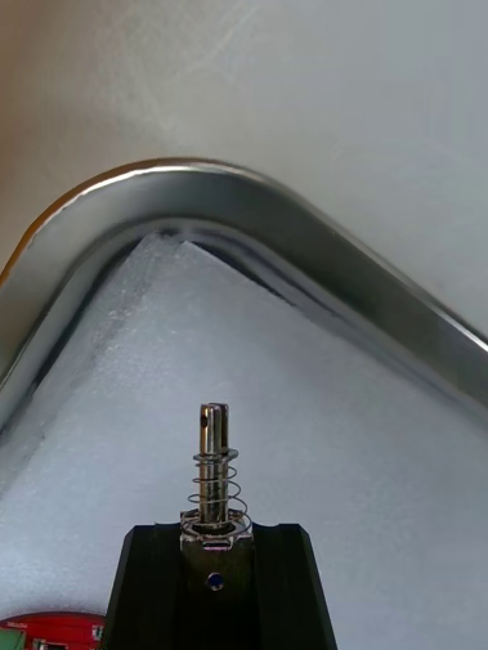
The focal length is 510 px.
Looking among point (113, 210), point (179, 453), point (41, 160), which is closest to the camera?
point (113, 210)

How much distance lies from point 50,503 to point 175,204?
0.102 metres

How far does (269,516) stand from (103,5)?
146 mm

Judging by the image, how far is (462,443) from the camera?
0.506 feet

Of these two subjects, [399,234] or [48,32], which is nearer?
[48,32]

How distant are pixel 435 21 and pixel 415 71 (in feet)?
0.039

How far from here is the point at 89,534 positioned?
154 millimetres

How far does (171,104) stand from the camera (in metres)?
0.120

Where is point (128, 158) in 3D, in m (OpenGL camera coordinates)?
(-0.029, 0.041, -0.123)

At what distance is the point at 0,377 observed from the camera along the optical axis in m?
0.106

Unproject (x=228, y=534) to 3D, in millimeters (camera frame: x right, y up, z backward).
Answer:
(-3, -39, -96)

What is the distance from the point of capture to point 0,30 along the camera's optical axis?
11.1cm

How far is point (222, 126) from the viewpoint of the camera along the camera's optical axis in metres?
0.123

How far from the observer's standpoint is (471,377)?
0.375 feet

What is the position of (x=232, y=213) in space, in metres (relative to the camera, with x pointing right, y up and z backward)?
(-0.002, 0.022, -0.098)

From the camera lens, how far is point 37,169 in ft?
0.400

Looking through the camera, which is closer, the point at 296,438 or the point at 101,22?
the point at 101,22

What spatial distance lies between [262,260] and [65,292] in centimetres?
4.2

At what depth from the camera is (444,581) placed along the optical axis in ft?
0.563

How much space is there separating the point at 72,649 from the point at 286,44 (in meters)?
0.188

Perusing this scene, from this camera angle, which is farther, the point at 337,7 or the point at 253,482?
the point at 253,482

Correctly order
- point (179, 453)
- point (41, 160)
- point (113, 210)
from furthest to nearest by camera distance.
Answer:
point (179, 453), point (41, 160), point (113, 210)
